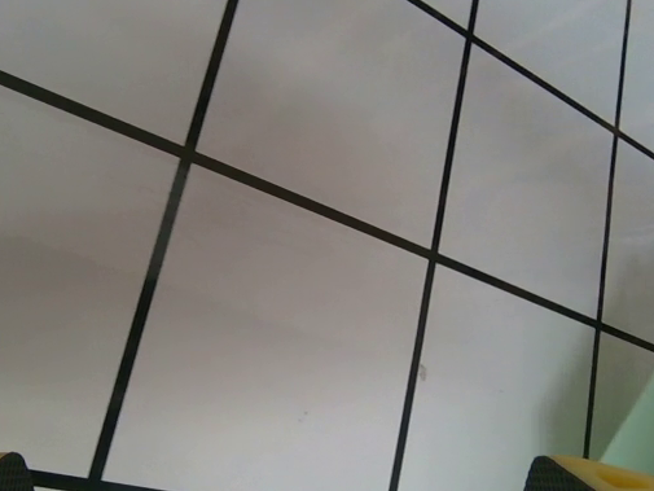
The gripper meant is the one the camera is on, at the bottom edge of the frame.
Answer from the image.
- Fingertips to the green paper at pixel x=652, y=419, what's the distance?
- About 9.3 in.
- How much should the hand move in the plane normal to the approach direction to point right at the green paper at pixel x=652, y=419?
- Right by 7.1 in, then down by 3.5 in.
